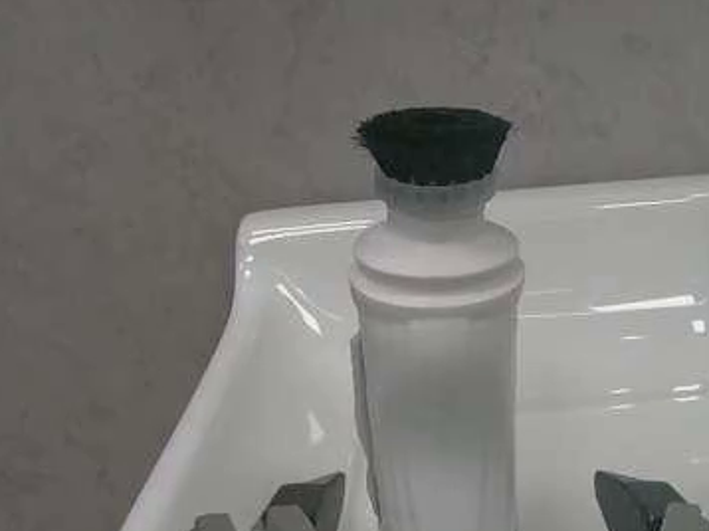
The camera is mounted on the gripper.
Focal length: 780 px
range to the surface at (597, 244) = 34.5 cm.
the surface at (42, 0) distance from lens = 36.2 cm.
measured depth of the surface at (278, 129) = 37.2 cm.
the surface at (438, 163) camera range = 16.0 cm.
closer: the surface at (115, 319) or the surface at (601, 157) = The surface at (601, 157).
